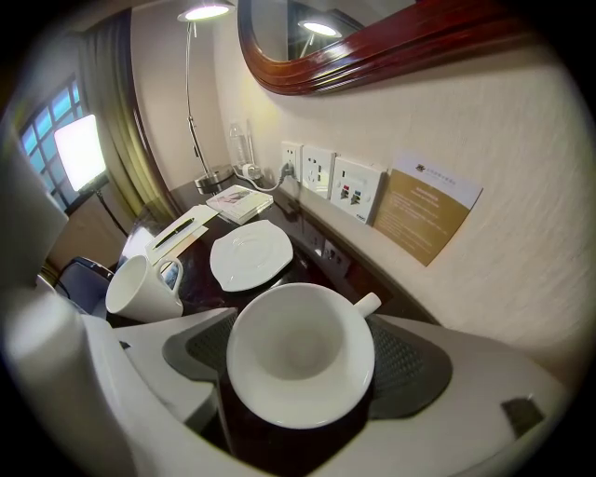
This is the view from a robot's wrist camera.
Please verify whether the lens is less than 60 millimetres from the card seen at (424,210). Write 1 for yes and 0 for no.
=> 0
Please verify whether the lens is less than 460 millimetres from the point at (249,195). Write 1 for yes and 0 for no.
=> 1
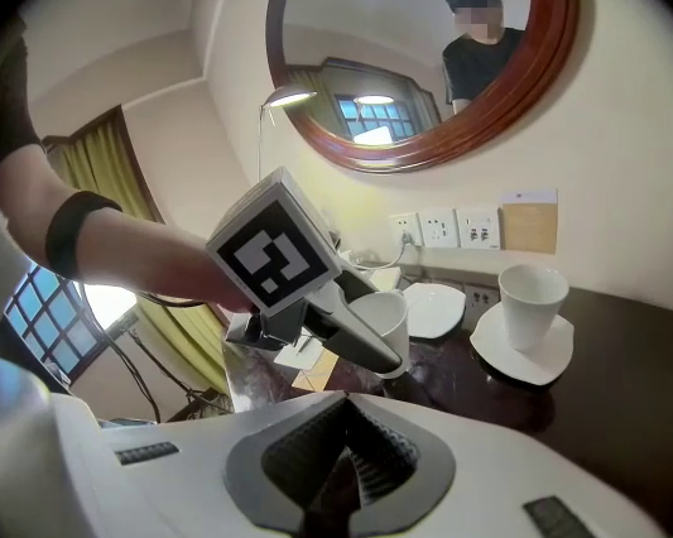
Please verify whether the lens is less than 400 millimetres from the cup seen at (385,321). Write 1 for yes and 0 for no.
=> 1
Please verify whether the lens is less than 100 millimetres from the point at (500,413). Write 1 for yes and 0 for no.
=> 0
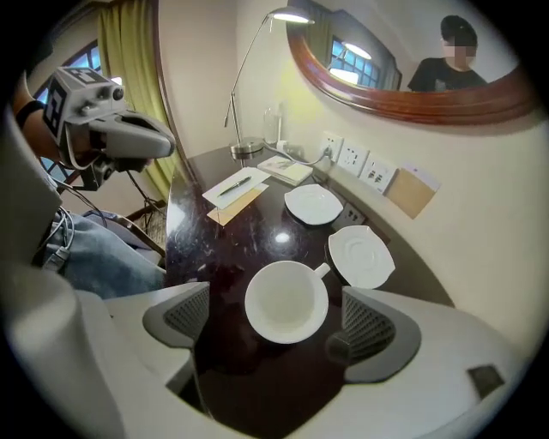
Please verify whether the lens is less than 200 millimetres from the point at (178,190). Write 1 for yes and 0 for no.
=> 0
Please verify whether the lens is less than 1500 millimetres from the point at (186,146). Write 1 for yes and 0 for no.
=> 1
